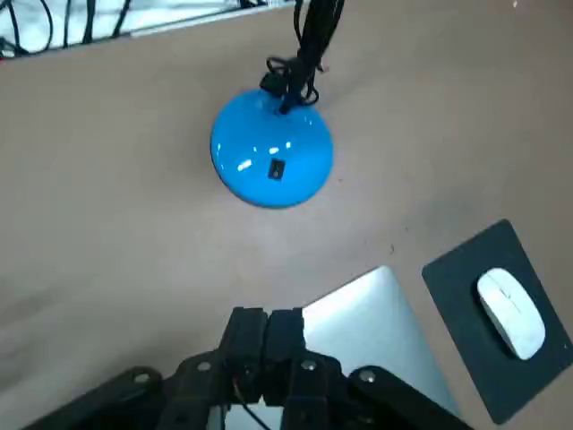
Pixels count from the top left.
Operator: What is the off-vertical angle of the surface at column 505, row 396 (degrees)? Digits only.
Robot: 90
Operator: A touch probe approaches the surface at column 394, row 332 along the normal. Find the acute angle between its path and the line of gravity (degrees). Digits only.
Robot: 0
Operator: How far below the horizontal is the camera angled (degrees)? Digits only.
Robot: 71
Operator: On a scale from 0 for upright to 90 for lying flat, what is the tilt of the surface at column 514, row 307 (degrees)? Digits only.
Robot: 85
